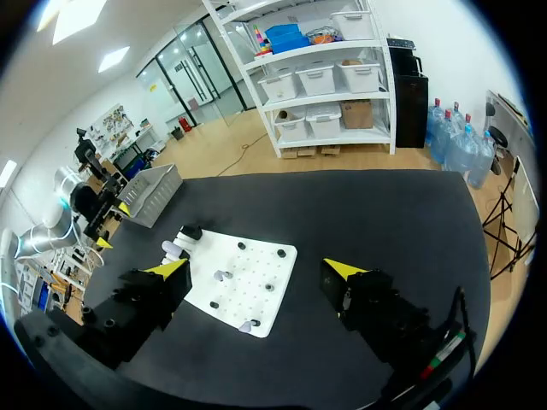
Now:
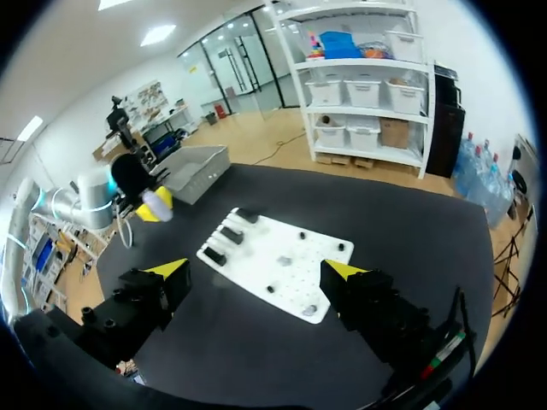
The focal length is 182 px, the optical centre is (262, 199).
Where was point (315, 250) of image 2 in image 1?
[256, 260]
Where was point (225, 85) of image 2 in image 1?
[186, 98]
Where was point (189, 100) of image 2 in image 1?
[153, 119]
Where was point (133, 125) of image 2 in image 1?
[102, 154]
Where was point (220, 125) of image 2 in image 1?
[186, 138]
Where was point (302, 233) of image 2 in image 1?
[240, 243]
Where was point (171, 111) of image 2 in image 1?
[137, 133]
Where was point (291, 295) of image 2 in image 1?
[234, 309]
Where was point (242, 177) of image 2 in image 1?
[192, 192]
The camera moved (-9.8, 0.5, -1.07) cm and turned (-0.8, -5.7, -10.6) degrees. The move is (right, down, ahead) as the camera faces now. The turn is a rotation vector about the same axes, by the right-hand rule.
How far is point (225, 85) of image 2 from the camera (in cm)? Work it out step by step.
Same point in image 1: (186, 98)
Lens distortion: too large to triangulate
Depth by eye ≈ 375.0 cm
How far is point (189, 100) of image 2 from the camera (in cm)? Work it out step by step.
Same point in image 1: (153, 119)
Lens distortion: too large to triangulate
Depth by eye ≈ 412.9 cm
